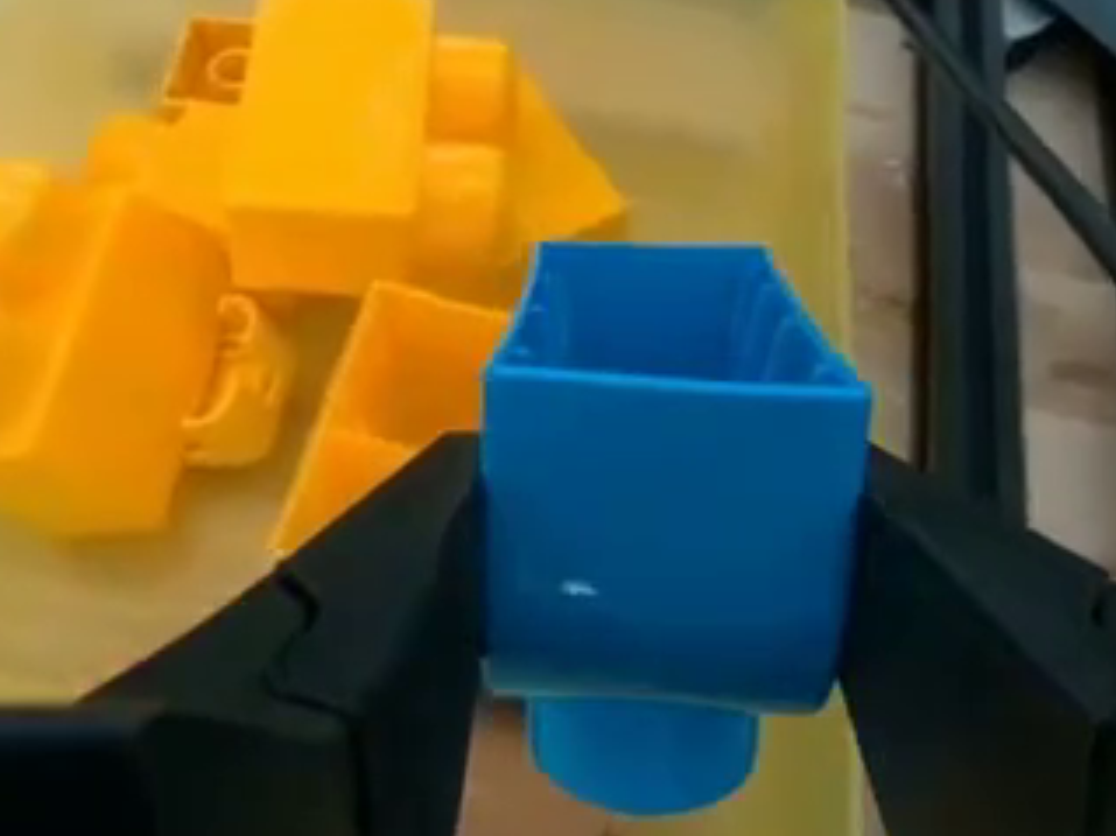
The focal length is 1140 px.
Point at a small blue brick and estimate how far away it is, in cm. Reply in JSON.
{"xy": [673, 494], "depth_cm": 9.3}
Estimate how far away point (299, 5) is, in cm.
25.0
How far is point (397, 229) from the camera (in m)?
0.227
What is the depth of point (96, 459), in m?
0.222
